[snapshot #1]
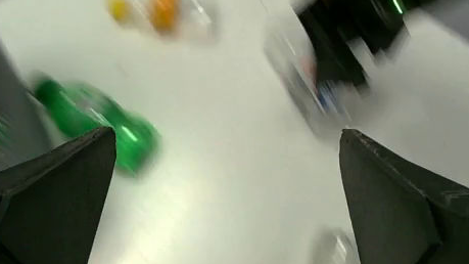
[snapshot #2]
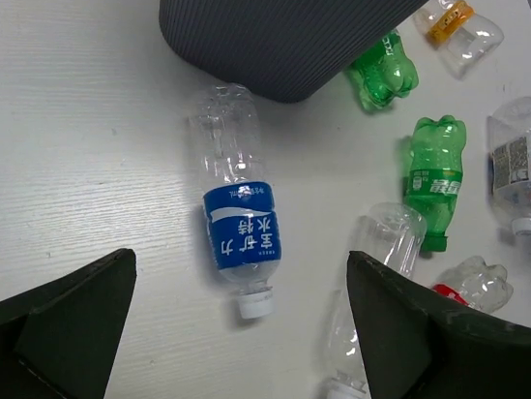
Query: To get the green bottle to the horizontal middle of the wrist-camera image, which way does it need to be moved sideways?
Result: Left
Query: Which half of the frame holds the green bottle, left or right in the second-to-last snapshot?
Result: Left
